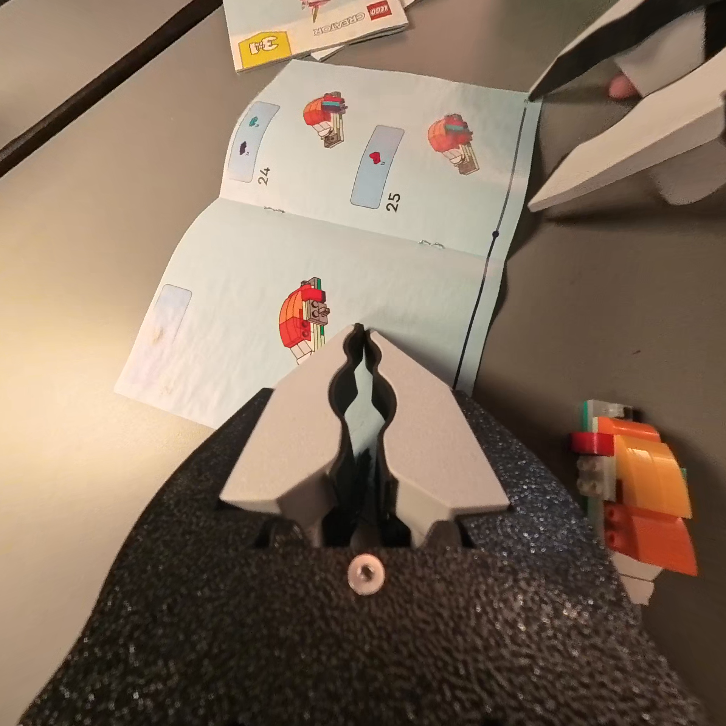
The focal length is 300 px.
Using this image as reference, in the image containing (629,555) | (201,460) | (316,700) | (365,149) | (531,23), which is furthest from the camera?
(531,23)

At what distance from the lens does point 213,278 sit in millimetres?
171

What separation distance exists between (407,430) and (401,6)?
303 millimetres

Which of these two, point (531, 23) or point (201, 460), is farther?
point (531, 23)

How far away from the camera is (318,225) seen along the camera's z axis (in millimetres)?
175

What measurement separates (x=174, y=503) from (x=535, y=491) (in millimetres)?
77

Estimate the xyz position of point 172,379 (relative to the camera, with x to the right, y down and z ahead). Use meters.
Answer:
(-0.097, 0.008, 0.155)

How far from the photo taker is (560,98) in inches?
7.43

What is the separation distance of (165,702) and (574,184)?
198 millimetres

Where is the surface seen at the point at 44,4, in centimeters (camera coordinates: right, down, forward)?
(-27.4, -30.7, 26.1)

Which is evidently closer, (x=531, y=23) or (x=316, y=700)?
(x=316, y=700)

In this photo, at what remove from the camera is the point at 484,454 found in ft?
0.246

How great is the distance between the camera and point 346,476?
131 millimetres

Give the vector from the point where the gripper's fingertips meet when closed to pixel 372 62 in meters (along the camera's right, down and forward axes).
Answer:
(0.006, -0.193, 0.059)

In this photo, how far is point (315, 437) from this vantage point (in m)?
0.079

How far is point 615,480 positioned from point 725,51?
0.152 metres

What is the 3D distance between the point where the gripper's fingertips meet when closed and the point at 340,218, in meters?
0.072

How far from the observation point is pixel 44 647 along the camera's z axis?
126 mm

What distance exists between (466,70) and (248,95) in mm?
148

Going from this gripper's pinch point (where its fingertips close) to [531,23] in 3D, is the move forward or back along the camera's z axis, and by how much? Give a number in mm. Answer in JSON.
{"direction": "forward", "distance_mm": 57}

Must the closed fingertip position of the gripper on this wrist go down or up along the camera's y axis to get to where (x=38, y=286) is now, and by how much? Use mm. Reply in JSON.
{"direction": "up", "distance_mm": 30}

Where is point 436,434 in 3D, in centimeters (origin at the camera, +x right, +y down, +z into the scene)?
(1.9, 1.9, 8.0)

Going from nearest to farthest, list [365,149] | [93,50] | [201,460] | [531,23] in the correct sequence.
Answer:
[201,460] < [365,149] < [531,23] < [93,50]

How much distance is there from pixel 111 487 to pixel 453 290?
0.628 feet

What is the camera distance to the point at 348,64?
212 millimetres

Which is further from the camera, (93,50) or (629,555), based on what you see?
(93,50)

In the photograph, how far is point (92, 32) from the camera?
9.63 inches
